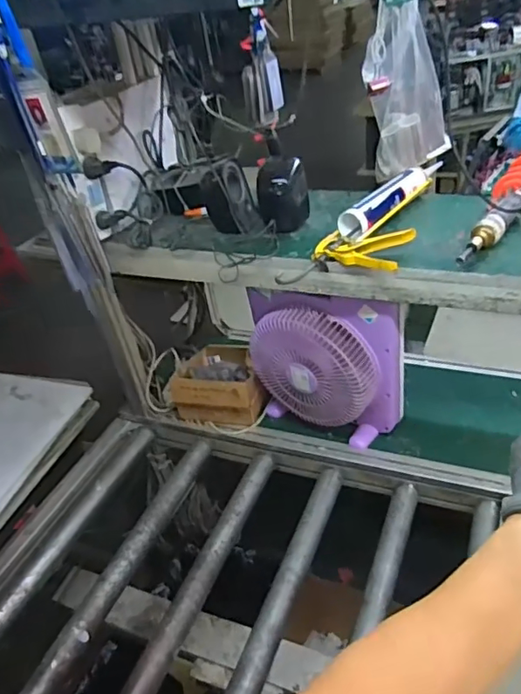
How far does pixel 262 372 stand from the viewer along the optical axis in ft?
3.56

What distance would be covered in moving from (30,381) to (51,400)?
0.08 m

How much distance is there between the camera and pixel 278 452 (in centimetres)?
113.4

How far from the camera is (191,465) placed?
1.11 metres

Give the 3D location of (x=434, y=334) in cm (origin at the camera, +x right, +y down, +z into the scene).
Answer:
(45.5, -2.8, 138.1)

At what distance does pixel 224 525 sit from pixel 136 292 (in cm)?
86.3

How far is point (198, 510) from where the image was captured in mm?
1422

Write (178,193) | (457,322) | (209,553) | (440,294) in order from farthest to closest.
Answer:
(457,322) → (178,193) → (209,553) → (440,294)

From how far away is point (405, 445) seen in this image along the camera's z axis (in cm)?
104.4

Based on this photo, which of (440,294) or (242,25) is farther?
(242,25)

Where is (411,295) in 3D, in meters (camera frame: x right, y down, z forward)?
(0.234, -0.076, 0.823)

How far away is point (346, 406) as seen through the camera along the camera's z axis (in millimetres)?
998

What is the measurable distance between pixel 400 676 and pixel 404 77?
97.3 cm

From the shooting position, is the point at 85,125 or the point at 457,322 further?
the point at 457,322

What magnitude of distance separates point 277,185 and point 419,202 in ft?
0.90

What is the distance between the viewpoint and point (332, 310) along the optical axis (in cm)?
94.0

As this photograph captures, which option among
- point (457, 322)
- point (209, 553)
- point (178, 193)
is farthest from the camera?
point (457, 322)

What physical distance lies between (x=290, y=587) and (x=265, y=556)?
420 millimetres

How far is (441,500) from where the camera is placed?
0.96m

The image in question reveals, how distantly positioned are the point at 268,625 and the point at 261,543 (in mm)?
463

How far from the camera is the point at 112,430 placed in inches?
48.27

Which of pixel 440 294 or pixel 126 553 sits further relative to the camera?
pixel 126 553

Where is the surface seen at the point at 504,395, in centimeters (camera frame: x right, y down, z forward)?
(52.4, 10.6, 110.8)
